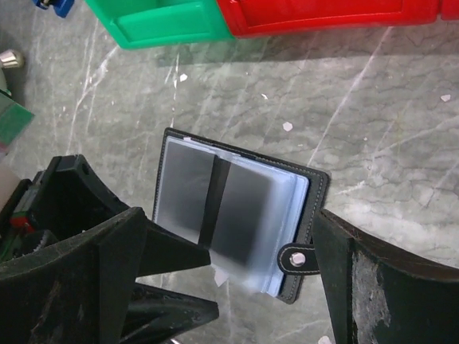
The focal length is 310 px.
(1) Looking at this wrist camera image, in which direction, left or right, would the green bin near (143, 17) have to be shifted to sit in line with the gripper?
Solution: Right.
(2) Which side of the image would the green bin near (143, 17) move toward on its way to the card holder near (241, 202), the left or the right?
Solution: Right.
(3) would moving the gripper left put more distance between it and the red bin near (260, 11)? Answer yes or no.
Solution: Yes.
(4) If the gripper moves 4 centimeters straight forward, do its fingertips undershoot the position level with the card holder near (241, 202)? Answer yes or no.
Solution: Yes.
(5) To get the red bin near (260, 11) onto the card holder near (241, 202), is the required image direction down or up?
Solution: Down.
(6) Quick check: if the gripper pushes 30 centimeters straight ahead, do the fingertips stop short of the green bin near (143, 17)? Answer yes or no.
Solution: No.
